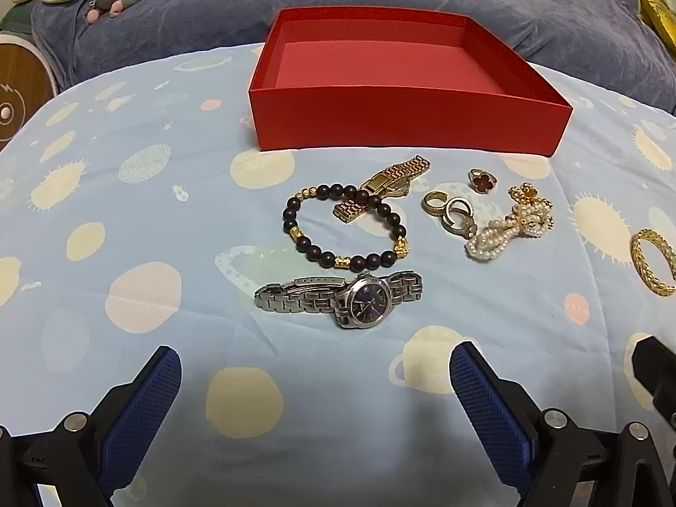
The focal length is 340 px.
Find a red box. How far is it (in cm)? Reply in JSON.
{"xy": [337, 75], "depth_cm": 30.3}
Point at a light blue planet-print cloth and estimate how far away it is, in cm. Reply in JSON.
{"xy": [316, 460], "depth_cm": 11.9}
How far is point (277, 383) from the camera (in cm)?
14.0
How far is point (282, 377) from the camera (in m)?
0.142
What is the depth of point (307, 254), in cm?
17.7
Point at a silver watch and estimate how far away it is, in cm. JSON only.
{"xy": [362, 301], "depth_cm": 15.0}
